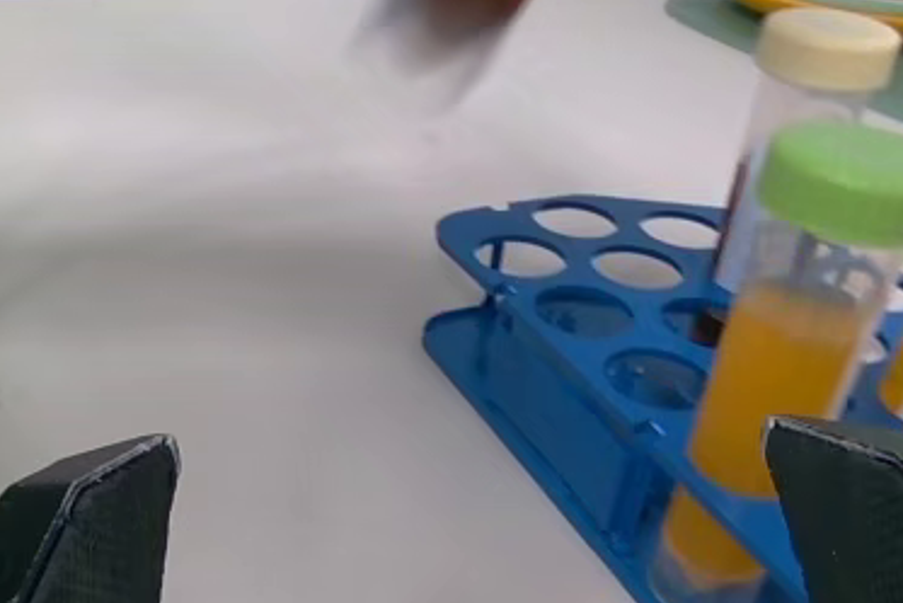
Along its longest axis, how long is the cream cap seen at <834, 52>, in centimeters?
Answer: 3.5 centimeters
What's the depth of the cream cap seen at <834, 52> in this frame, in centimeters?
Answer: 23.7 centimeters
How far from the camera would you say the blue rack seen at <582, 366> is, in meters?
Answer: 0.242 meters
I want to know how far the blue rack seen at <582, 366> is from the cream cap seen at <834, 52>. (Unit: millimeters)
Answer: 99 millimeters
